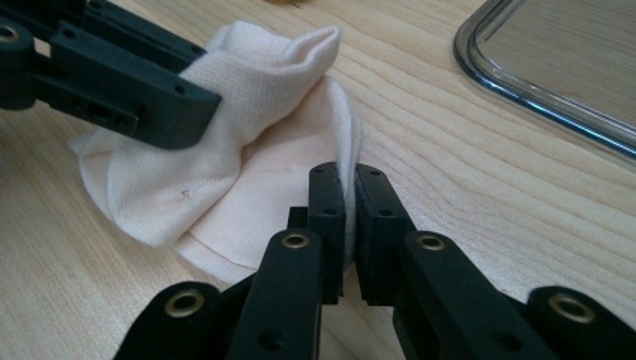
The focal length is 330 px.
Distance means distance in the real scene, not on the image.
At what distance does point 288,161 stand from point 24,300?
0.330 ft

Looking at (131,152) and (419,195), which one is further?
(419,195)

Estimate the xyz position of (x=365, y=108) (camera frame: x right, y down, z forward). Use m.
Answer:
(0.020, -0.030, 0.138)

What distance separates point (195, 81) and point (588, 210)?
129 mm

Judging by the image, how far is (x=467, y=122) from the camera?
130 mm

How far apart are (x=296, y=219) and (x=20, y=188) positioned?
12.6 cm

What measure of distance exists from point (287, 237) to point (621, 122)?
138 millimetres

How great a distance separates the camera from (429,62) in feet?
0.486

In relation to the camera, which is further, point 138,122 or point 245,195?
point 245,195

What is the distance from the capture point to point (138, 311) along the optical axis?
0.104 metres

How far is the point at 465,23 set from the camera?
15.8 cm

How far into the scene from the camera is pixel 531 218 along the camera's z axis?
0.354 feet

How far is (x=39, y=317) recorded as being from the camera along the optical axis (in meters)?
0.106

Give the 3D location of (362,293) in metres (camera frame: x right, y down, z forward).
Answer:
(0.011, 0.027, 0.079)

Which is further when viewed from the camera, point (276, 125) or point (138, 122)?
point (276, 125)

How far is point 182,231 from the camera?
97mm

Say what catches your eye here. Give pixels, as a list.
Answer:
- sock (248, 150)

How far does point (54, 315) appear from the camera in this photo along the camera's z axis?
106mm
